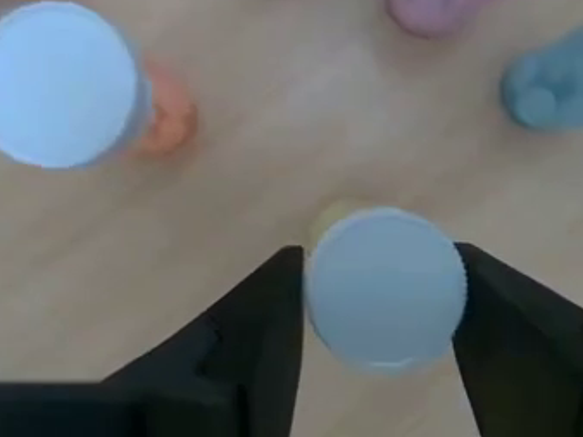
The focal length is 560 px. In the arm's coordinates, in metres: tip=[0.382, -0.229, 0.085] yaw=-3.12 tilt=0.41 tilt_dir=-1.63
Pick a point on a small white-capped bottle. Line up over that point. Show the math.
Small white-capped bottle: at (385, 285)
Going straight down, the gripper lands at: (380, 268)
Error right in the picture ≈ -0.002 m
Error up in the picture ≈ -0.001 m
Picture right, in the arm's axes = (cos(yaw), sin(yaw)) = (cos(-3.12), sin(-3.12)) = (-1.000, -0.022)
Picture up, in the arm's axes = (-sin(yaw), cos(yaw)) = (0.022, -1.000)
Move = error right * picture right + error up * picture up = -0.002 * (-1.000, -0.022) + (-0.001) * (0.022, -1.000) = (0.002, 0.001) m
Goal = tip + move = (0.382, -0.229) + (0.002, 0.001) = (0.384, -0.228) m
Distance to move = sqrt(0.002^2 + 0.001^2) = 0.002 m
Lined up to begin with (within 0.02 m)? 0.002 < 0.02, so yes
